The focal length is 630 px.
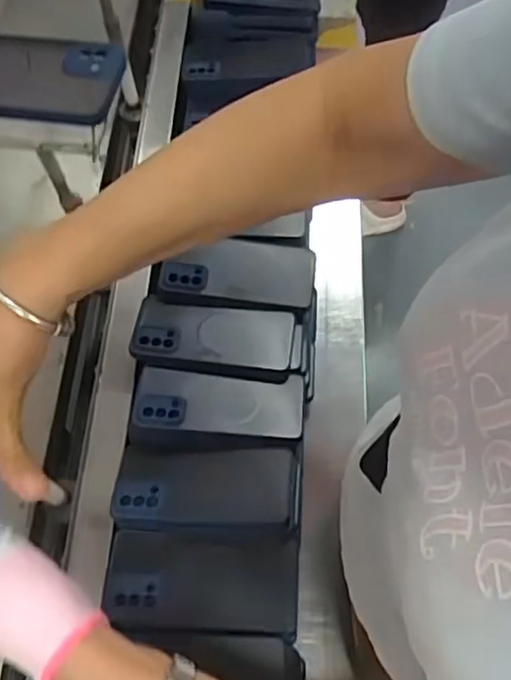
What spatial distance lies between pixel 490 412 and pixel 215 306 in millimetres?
440

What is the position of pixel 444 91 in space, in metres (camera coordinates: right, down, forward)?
(0.091, -0.120, 0.305)

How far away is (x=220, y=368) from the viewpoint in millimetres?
626

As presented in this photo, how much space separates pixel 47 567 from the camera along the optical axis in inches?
13.53

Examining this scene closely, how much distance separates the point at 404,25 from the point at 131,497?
3.927ft

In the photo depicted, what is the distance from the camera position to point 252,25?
2.765ft

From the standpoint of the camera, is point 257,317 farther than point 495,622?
Yes

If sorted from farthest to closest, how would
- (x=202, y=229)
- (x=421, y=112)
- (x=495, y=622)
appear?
(x=202, y=229), (x=421, y=112), (x=495, y=622)

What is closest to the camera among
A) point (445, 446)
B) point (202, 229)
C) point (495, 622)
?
point (495, 622)

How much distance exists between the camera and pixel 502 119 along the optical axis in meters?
0.287

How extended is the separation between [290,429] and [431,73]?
1.163 feet

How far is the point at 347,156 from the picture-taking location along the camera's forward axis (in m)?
0.354

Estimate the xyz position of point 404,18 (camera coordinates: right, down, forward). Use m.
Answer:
(0.313, -0.672, 1.332)

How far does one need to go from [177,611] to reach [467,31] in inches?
18.35

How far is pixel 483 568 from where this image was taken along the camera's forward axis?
22.9cm

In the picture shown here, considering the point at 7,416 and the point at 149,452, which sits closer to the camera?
the point at 7,416

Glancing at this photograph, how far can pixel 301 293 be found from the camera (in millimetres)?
699

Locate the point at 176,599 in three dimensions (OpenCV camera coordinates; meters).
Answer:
(-0.067, 0.218, 0.530)

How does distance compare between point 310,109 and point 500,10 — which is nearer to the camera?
point 500,10

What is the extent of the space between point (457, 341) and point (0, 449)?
243mm

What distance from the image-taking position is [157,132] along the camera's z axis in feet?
2.789

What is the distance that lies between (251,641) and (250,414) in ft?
0.643

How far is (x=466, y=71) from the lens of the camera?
0.299 m
